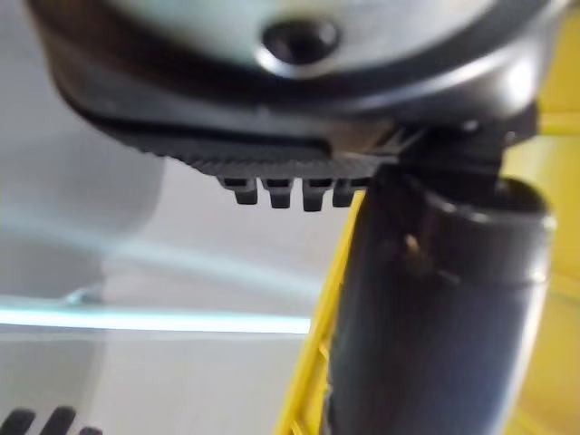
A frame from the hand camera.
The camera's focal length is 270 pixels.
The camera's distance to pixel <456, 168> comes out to 53 mm.
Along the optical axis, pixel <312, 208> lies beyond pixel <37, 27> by 93 mm.
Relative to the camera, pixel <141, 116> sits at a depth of 51 mm.
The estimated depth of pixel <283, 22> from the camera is 42 mm.
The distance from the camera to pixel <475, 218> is 47 mm.
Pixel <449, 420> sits 55 mm from the camera.
